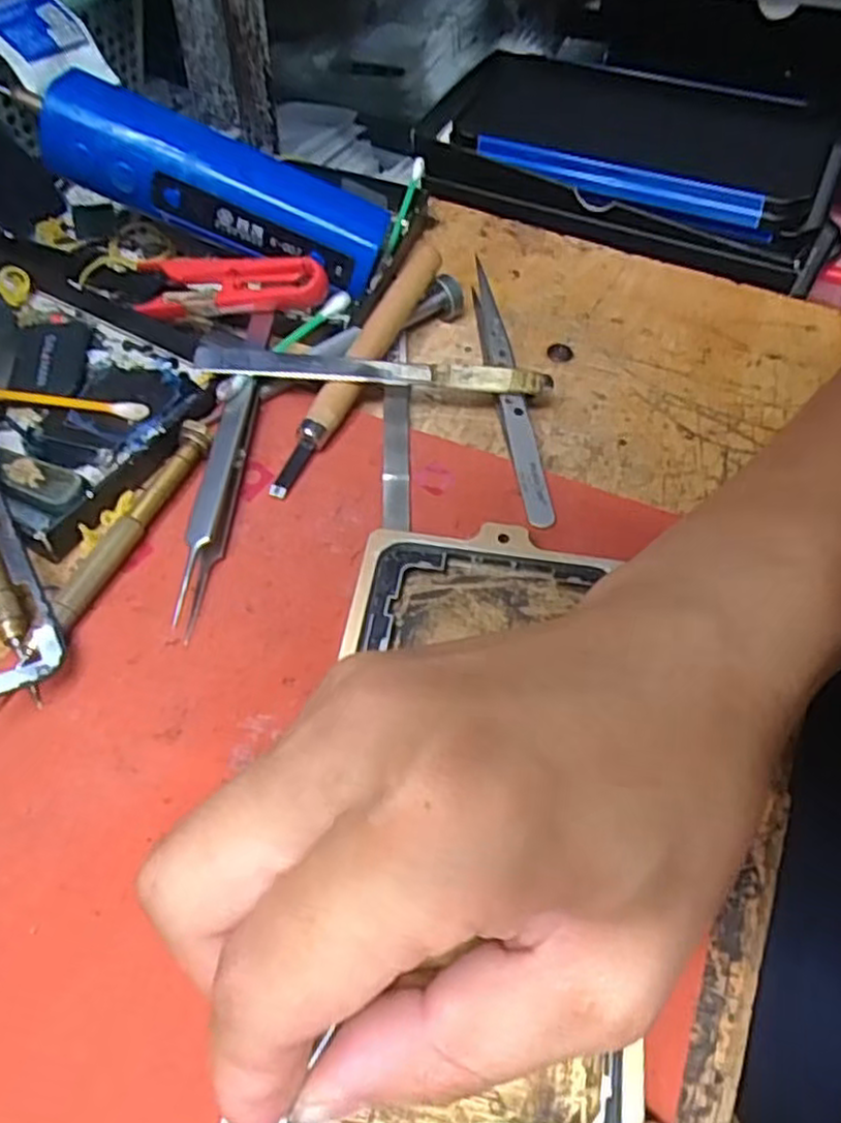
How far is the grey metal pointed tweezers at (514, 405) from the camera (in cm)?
29.0
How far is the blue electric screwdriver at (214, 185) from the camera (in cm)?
29.6
